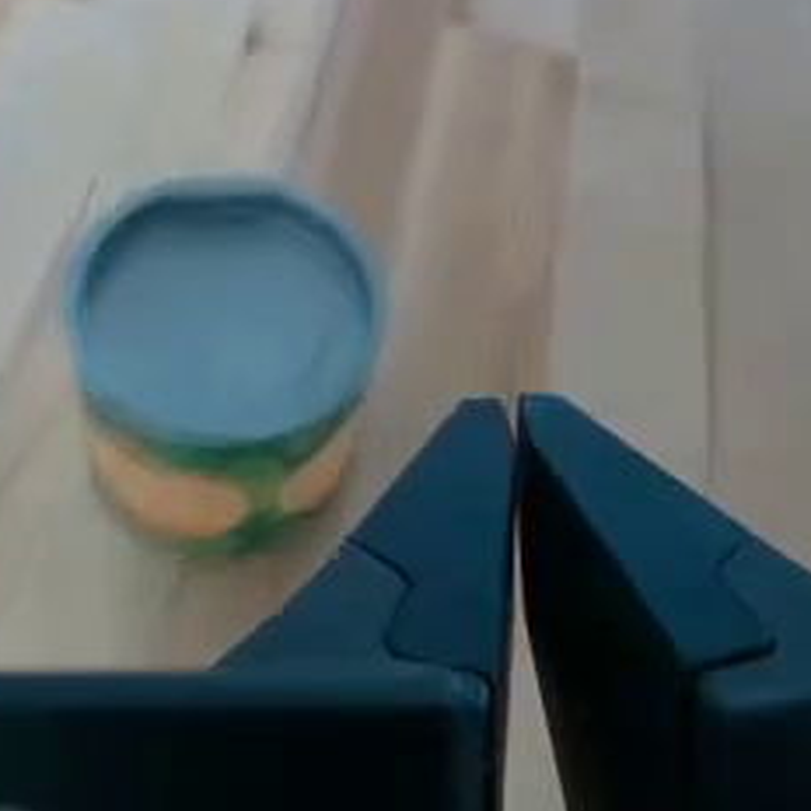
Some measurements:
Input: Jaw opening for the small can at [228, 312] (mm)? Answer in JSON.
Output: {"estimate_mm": 59}
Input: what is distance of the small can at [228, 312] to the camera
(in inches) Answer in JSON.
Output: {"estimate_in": 9.2}
